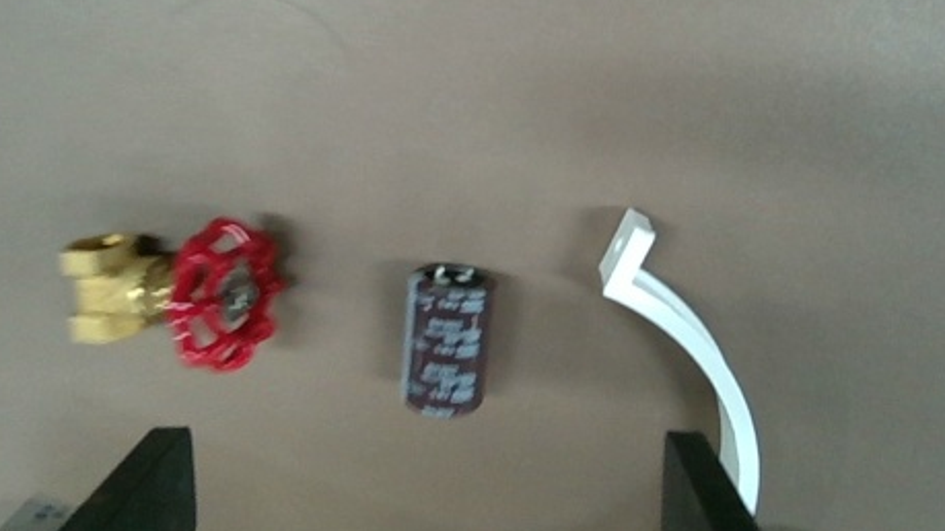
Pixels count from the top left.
(1) Teleop check — nudging the hand 20cm forward, would it still be short of the electrolytic capacitor at (453,342)?
Solution: no
(2) What's the straight-line gap from fingertip to the white curved strip at (703,361)? In cm, please. Use a full sentence.
Solution: From the end effector fingertips to the white curved strip at (703,361) it is 13.3cm.
(3) The red wheel at (206,293), left of the hand or right of it? Use a full sentence.
Solution: To center on the red wheel at (206,293), the arm must translate left.
